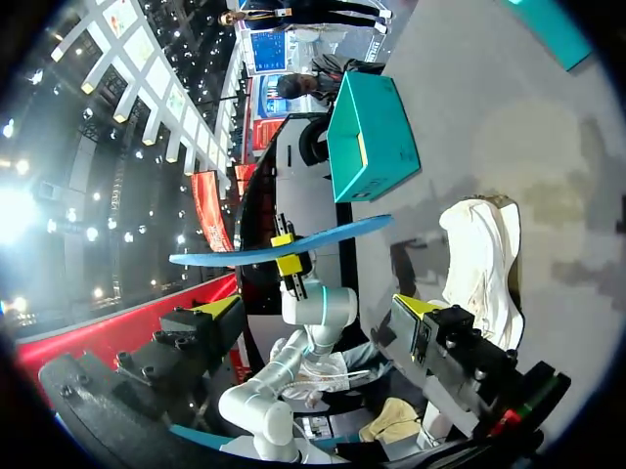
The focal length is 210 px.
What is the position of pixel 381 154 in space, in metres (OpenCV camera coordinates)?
(0.140, -0.154, 0.421)

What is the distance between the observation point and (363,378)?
1.45 m

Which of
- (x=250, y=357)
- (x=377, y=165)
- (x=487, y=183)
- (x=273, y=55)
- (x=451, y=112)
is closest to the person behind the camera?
(x=487, y=183)

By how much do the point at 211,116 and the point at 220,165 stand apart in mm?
2102

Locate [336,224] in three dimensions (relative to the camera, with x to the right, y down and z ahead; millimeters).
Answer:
(260, -12, 2799)

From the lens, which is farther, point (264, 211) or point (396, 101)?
point (264, 211)

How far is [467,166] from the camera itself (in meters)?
0.29

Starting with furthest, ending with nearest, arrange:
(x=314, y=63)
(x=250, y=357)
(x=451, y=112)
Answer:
(x=250, y=357) > (x=314, y=63) > (x=451, y=112)

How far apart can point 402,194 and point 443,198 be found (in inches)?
6.88

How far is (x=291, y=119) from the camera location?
287.2 cm

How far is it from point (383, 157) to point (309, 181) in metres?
2.43

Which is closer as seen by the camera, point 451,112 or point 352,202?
point 451,112

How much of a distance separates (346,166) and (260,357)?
285.2cm

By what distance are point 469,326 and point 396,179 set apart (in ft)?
1.68

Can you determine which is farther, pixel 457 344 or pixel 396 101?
pixel 396 101

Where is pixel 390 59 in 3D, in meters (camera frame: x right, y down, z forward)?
(0.214, -0.487, 0.435)

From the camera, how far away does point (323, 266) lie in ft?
8.79

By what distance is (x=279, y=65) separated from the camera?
551.0 centimetres

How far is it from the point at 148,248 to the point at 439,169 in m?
6.38

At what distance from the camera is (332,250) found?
2727 millimetres

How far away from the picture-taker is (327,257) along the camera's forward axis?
2.70 metres

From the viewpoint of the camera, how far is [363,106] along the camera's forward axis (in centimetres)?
43.2

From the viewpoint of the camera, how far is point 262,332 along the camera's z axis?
2.50m
